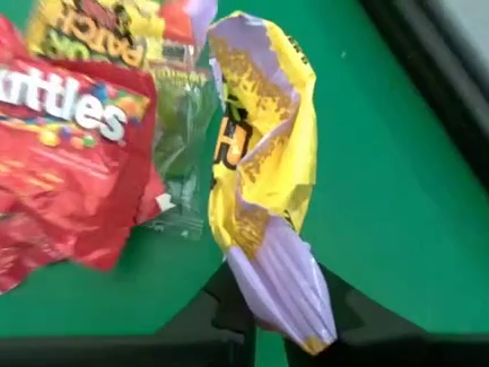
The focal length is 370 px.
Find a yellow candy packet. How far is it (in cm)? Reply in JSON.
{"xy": [263, 215], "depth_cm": 7.0}
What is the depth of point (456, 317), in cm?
14.4
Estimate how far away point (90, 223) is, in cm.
12.2
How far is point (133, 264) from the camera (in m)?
0.144
